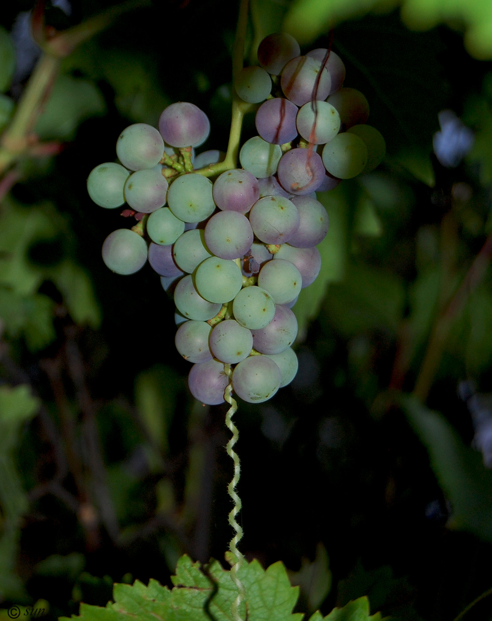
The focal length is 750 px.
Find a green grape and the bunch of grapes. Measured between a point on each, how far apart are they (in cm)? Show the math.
Green grape: pixel (191, 197), depth: about 23.6 cm
Bunch of grapes: pixel (239, 214), depth: about 23.4 cm
Gap in the image plane: about 1.6 cm
Depth gap = 23.6 - 23.4 = 0.2 cm
Distance = sqrt(gap in the image plane^2 + depth gap^2) = sqrt(1.6^2 + 0.2^2) = 1.6 cm
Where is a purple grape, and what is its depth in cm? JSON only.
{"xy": [184, 125], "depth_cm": 24.4}
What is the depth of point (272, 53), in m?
0.244
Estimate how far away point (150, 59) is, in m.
0.336
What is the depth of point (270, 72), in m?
0.248
